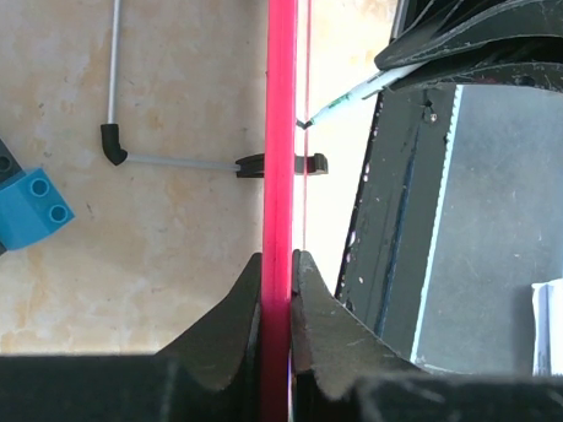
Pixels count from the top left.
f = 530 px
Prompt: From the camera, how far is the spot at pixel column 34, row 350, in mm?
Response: ~298 mm

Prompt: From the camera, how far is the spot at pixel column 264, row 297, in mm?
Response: ~104 mm

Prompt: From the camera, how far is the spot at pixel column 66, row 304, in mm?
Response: ~310 mm

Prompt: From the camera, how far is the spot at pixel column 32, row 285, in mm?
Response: ~297 mm

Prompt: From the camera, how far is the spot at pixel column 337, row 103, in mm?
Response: ~312 mm

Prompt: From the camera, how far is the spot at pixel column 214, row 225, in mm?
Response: ~381 mm

